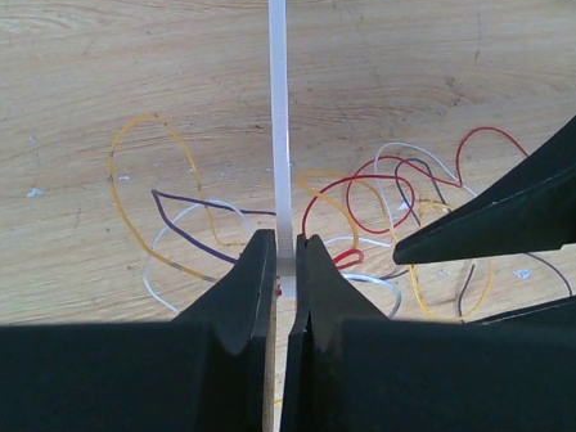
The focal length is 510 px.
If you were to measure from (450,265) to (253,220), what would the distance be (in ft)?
0.552

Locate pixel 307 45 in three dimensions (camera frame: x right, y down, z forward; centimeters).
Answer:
(1.8, -15.4, 44.8)

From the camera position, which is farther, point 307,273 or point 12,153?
point 12,153

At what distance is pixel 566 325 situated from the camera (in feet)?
0.496

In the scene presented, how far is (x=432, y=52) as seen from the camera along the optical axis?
0.468m

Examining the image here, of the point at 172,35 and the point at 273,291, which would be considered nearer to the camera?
the point at 273,291

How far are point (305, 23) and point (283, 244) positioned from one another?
1.221 ft

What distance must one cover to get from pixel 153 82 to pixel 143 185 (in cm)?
9.0

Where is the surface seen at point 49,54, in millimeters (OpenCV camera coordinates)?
(-197, -133, 407)

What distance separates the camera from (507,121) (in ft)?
1.520

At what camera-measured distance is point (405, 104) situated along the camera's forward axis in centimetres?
45.0

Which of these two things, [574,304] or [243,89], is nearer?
[574,304]

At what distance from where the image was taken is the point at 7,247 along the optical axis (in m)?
0.369

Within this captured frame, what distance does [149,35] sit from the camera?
42.5cm

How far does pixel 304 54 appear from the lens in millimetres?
445

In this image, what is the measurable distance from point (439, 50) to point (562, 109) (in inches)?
5.23

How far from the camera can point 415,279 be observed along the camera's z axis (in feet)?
1.358
